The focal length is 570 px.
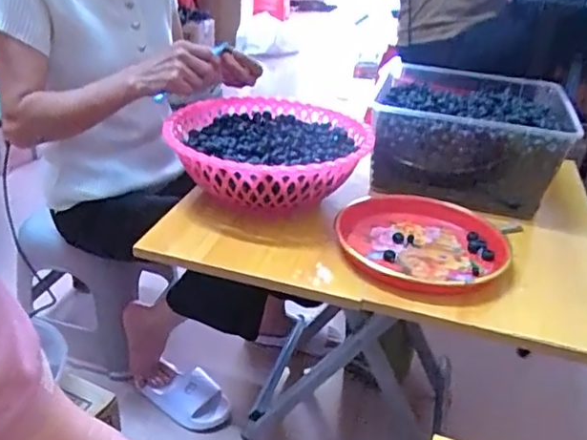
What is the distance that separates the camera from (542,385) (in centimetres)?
152.3

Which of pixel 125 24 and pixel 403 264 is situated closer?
pixel 403 264

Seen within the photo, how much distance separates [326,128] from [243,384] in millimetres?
635

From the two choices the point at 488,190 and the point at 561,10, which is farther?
the point at 561,10

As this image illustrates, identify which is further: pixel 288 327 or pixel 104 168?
pixel 288 327

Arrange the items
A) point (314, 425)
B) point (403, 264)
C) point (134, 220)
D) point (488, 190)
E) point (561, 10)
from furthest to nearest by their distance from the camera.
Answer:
point (561, 10), point (314, 425), point (134, 220), point (488, 190), point (403, 264)

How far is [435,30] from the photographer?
174.0 centimetres

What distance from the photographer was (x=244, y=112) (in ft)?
3.184

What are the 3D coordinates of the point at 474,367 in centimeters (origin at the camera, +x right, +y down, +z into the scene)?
(50.5, 41.3, 162.5)

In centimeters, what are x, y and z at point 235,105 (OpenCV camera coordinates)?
(-10.0, -19.6, 97.8)

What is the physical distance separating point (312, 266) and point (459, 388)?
3.537 ft

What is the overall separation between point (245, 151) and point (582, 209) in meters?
0.657

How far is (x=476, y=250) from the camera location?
30.14 inches

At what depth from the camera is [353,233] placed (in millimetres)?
763

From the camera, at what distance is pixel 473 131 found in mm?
834

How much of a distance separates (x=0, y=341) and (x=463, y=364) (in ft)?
5.030

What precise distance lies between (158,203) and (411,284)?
1.669 ft

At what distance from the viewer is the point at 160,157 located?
997 millimetres

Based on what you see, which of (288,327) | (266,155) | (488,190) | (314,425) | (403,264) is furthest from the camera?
(288,327)

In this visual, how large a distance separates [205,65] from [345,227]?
12.64 inches

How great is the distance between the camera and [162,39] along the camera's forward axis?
3.345 ft

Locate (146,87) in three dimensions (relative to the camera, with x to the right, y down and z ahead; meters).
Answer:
(-0.222, -0.200, 0.855)

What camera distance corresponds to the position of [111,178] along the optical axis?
3.276ft
